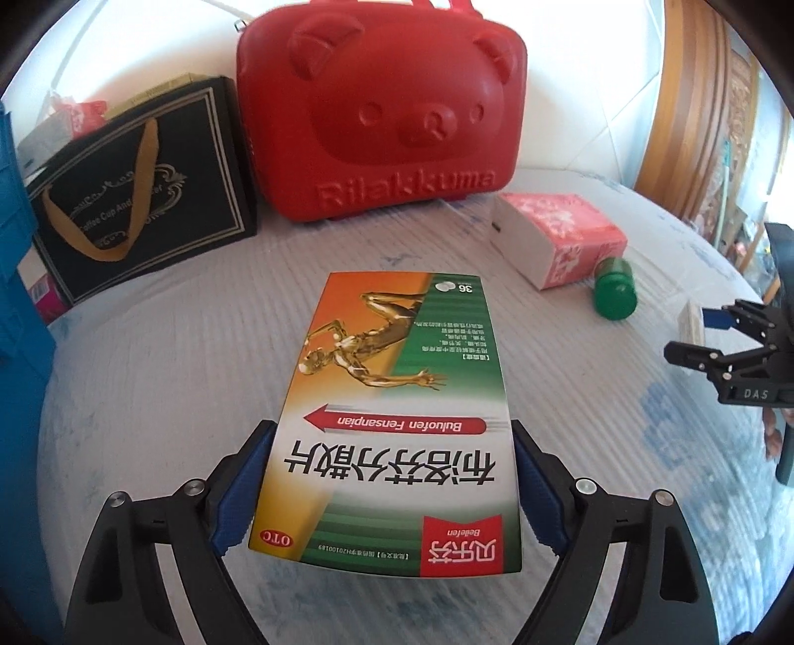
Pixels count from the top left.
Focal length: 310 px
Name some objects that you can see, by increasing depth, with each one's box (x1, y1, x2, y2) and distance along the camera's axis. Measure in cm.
green bottle: [594, 257, 638, 321], 19.8 cm
pink and white box: [491, 193, 627, 290], 19.9 cm

